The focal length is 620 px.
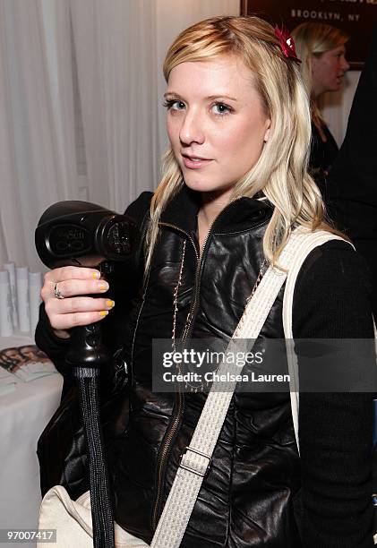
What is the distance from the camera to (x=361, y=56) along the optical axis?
129 inches

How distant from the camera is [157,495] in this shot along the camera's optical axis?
0.98 meters

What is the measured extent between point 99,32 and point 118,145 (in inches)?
15.1

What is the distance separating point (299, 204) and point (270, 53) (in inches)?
9.6

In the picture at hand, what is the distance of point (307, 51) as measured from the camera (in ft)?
9.57

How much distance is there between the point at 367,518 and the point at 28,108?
1.52m

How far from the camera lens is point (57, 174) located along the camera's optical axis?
201cm

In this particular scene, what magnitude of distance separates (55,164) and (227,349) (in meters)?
1.26

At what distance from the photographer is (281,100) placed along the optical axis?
3.29 feet

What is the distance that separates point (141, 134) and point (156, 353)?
1425mm

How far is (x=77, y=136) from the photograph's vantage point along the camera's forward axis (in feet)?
7.10

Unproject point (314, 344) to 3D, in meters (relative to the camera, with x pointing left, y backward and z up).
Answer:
(-0.18, -0.90, -0.10)

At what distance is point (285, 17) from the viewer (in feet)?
9.71

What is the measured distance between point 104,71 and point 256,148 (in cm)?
131

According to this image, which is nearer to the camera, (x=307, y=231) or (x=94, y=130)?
(x=307, y=231)

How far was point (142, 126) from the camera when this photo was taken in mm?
2326

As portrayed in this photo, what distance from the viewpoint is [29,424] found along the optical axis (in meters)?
1.47

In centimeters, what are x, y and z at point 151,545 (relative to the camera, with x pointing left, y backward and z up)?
(6, -95, -41)

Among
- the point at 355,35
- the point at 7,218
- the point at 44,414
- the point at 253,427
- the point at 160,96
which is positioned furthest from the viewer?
the point at 355,35

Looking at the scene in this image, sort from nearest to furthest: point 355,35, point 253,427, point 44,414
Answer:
point 253,427
point 44,414
point 355,35

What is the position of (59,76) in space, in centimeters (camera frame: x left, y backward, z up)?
(41, -200, 64)

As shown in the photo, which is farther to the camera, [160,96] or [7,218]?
[160,96]

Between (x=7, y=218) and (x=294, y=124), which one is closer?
(x=294, y=124)
